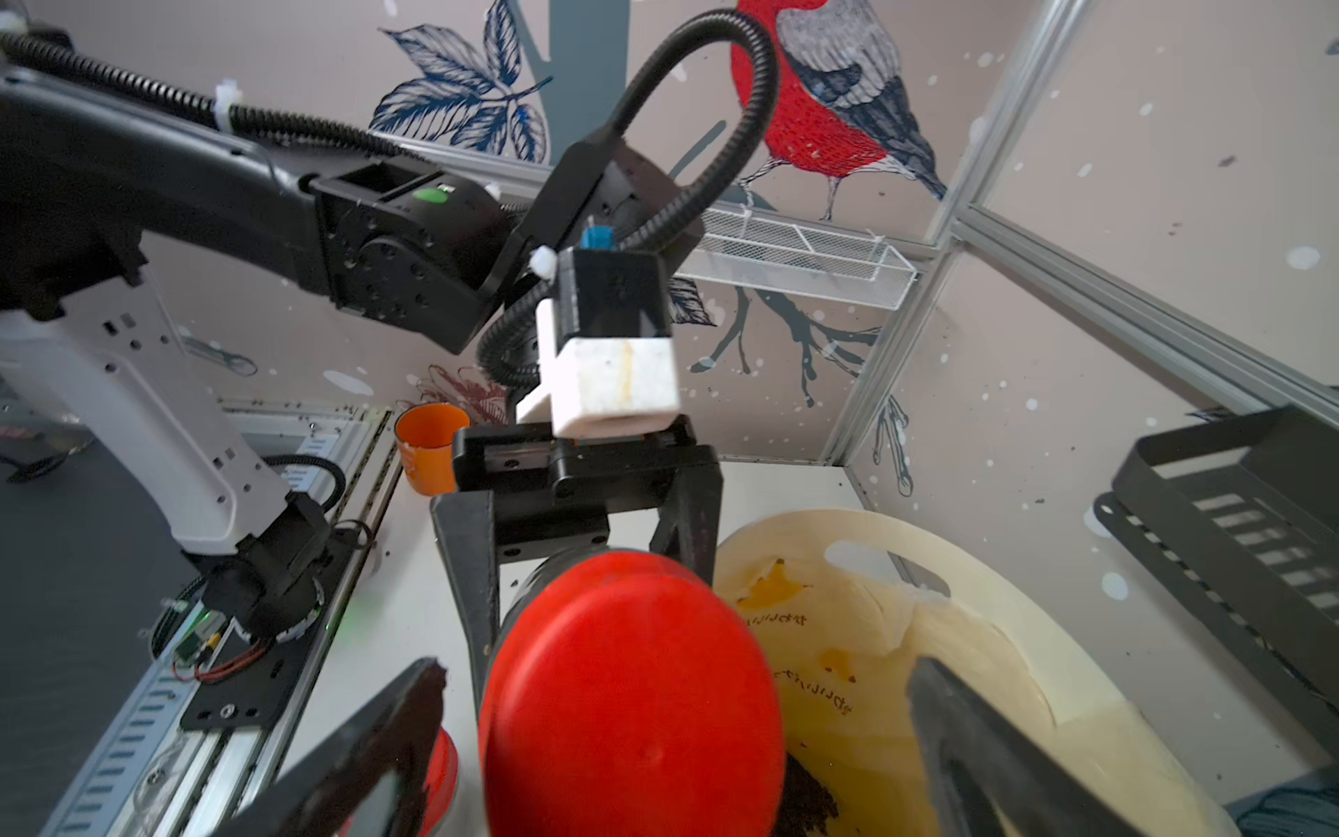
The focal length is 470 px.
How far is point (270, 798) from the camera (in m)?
0.064
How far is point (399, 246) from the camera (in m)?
0.206
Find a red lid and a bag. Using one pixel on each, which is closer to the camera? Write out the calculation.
Red lid: at (630, 719), depth ≈ 9.4 cm
Bag: at (844, 629), depth ≈ 37.8 cm
Compare the depths: 9.4 < 37.8
Closer: red lid
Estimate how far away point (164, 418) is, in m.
0.320
